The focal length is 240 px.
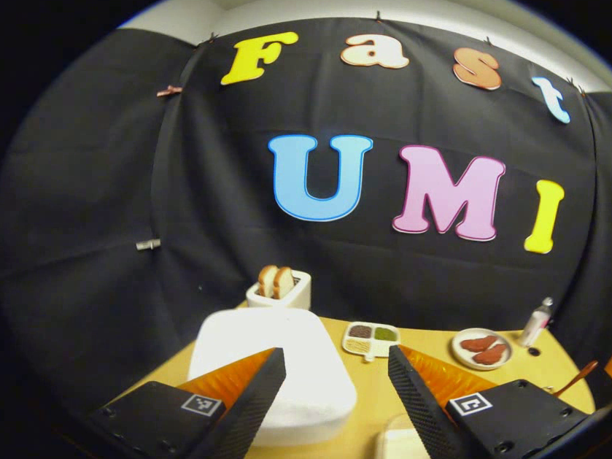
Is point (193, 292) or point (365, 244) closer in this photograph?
point (365, 244)

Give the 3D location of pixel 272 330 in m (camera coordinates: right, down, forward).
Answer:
(-0.072, 0.227, 0.422)

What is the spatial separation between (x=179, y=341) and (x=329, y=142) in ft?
3.721

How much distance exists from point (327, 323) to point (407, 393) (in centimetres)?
65.4

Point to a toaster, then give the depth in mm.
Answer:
(298, 294), 617 mm

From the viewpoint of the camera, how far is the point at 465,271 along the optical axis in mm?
585

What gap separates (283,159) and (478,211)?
0.638 metres

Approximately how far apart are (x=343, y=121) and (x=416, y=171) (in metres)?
0.285

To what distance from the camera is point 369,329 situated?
0.623 m

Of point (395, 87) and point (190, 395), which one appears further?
point (395, 87)

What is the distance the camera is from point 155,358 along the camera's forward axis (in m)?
0.728

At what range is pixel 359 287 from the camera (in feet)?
2.333

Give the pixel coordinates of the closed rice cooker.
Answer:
[313,374]

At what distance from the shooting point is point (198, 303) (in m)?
0.870

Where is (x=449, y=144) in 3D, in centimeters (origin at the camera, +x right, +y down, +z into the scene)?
(42.4, -30.4, 56.7)

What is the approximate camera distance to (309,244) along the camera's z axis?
74.0 cm

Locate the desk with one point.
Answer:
(506, 379)

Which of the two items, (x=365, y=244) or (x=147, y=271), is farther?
(x=147, y=271)

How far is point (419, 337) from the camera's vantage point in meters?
0.573

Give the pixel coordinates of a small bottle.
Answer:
(535, 321)

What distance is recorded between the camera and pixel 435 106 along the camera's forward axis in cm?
56.2
